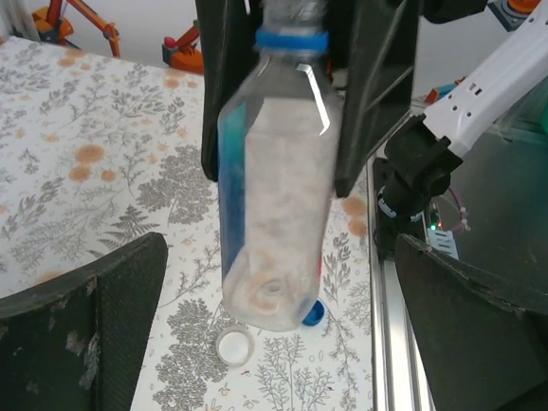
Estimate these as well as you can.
Is the white cap on the gripper's right or left side?
Answer: Left.
how far the tall bottle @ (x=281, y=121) from gripper fingers
Answer: Around 47 millimeters.
find the forward offset of the white cap from the fingertips along the approach axis
Answer: Around 57 millimeters.
